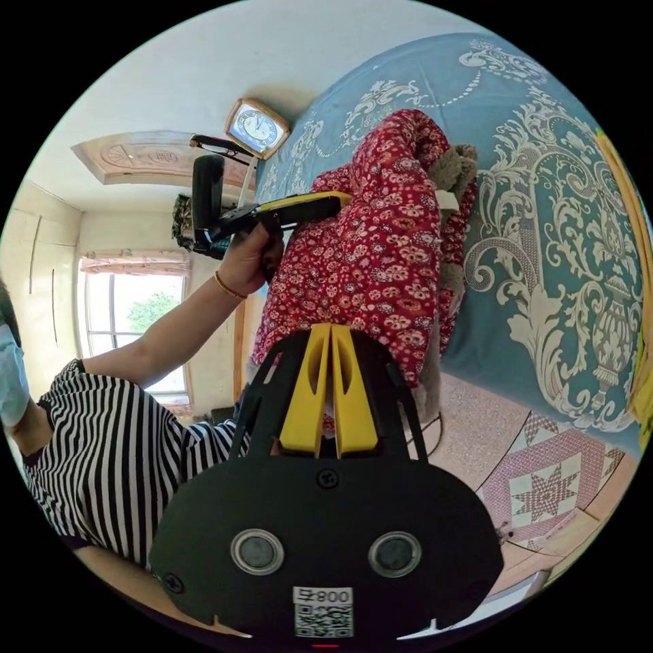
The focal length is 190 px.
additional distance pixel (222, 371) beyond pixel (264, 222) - 269 cm
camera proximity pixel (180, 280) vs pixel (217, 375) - pixel (180, 280)
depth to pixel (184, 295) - 223 cm
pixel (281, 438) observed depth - 6 cm
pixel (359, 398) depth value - 7 cm
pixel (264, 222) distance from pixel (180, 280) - 291 cm
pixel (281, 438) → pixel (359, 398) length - 3 cm
